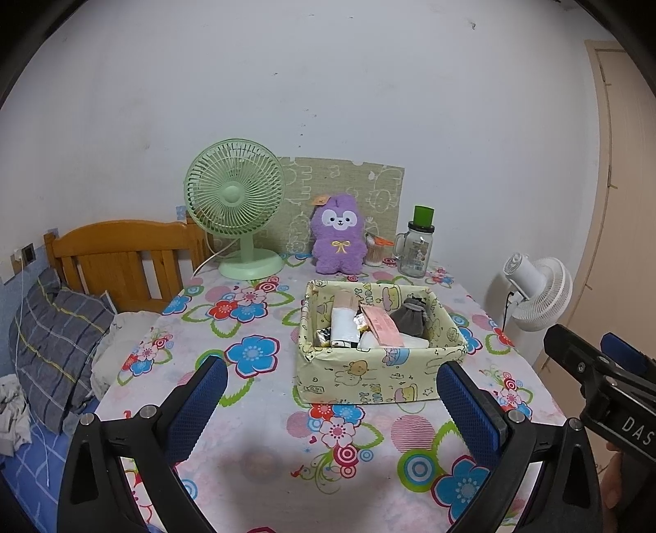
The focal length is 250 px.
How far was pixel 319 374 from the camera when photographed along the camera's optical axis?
0.252 metres

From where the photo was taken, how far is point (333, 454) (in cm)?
23.1

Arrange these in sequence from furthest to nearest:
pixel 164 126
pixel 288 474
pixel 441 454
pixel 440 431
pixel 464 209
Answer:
1. pixel 464 209
2. pixel 164 126
3. pixel 440 431
4. pixel 441 454
5. pixel 288 474

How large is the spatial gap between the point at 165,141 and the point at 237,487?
0.839 meters

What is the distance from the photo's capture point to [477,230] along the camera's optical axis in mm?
748

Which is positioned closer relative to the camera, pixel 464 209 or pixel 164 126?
pixel 164 126

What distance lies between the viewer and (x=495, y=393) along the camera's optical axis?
301 millimetres

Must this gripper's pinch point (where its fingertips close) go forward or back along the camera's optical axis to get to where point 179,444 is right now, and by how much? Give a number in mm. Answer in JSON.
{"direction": "back", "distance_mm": 71}

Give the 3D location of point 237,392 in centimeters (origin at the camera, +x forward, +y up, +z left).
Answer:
(29.5, -14.0, 12.3)

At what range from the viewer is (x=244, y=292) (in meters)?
0.523

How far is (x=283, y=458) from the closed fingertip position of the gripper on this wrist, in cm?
18.1

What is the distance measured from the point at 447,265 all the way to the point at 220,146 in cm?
76.2

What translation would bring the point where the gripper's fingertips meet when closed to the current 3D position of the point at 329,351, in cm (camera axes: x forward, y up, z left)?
(11.2, -2.9, 0.1)

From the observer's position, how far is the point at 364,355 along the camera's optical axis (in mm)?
245

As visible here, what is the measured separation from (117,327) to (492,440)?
804 mm

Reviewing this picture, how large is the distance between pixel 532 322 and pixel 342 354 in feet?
2.530

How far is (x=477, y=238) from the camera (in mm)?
760

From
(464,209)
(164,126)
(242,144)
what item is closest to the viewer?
(242,144)

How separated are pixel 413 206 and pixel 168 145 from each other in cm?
77.1

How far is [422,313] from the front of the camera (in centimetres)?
35.4

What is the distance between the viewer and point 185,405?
6.9 centimetres

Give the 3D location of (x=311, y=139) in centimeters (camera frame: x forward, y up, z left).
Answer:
(60.2, 39.9, 5.2)

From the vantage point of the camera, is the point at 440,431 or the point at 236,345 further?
the point at 236,345

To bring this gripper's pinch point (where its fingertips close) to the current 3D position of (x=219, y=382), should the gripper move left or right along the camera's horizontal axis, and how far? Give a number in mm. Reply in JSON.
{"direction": "left", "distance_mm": 48}

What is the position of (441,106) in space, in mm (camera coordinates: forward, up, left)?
(558, 537, -333)

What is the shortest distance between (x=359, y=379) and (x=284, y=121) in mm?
649
